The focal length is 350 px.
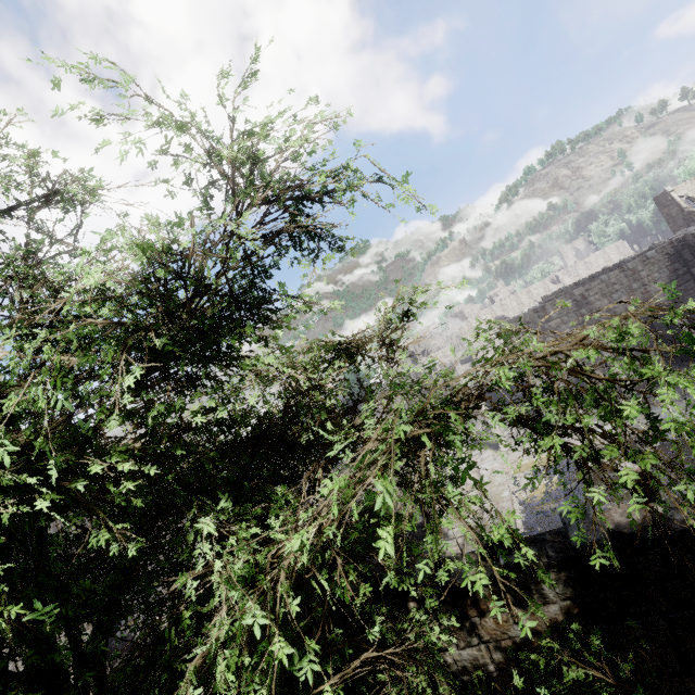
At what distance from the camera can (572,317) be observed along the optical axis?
70.2ft

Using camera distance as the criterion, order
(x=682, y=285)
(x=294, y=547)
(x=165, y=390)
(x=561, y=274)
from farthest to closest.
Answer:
(x=561, y=274), (x=682, y=285), (x=165, y=390), (x=294, y=547)

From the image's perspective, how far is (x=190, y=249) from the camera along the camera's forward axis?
2.49 metres

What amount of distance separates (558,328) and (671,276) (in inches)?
242

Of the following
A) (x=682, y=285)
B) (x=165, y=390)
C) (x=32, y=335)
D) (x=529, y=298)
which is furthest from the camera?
(x=529, y=298)

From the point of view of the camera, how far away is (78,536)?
266 cm

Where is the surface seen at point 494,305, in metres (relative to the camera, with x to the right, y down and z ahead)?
(28.87, -8.20, 68.19)

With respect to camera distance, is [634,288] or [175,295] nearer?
[175,295]

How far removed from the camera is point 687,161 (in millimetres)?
61844

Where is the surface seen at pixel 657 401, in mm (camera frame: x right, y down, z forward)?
(16004, 2775, 17938)

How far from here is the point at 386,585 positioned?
5.93 meters

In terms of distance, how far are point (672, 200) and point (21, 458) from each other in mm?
50658

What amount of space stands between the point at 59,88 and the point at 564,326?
974 inches

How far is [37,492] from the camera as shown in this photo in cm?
238

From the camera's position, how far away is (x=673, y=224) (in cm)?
3619

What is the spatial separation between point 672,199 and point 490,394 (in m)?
27.7

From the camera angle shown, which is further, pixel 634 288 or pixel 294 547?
pixel 634 288

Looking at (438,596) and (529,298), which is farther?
(529,298)

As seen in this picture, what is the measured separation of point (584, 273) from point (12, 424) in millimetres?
74593

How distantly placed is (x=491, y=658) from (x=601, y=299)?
21.7 m

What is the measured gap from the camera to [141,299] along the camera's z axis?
222cm

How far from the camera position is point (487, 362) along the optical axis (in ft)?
7.48

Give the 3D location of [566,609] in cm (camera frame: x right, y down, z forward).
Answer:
(303, 363, 480)
